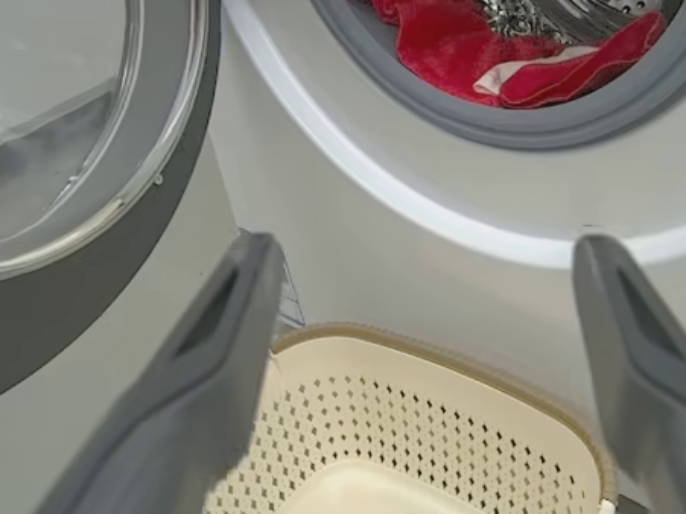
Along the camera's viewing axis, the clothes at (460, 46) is 541 millimetres out.
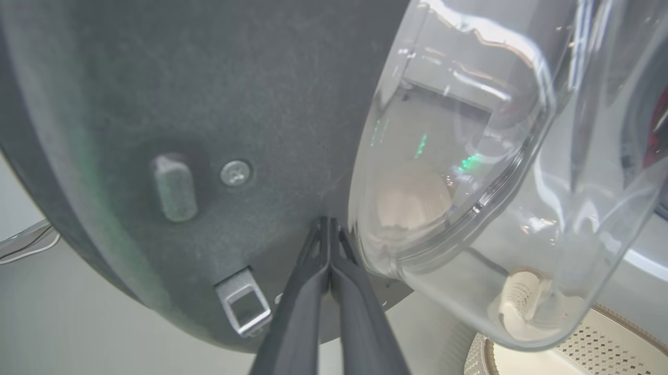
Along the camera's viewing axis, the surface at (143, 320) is 422 millimetres out.
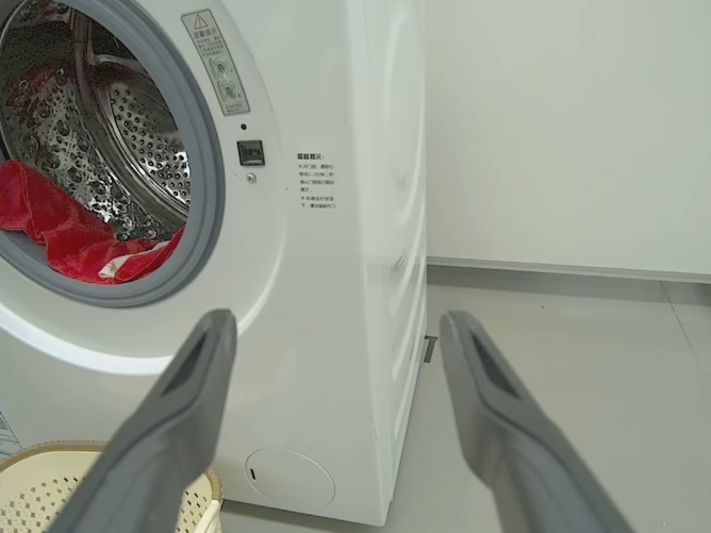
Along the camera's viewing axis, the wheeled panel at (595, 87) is 887 millimetres out.
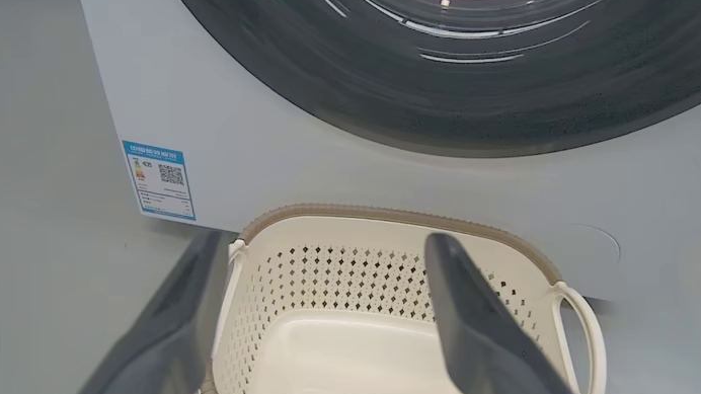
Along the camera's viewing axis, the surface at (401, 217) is 456 millimetres out.
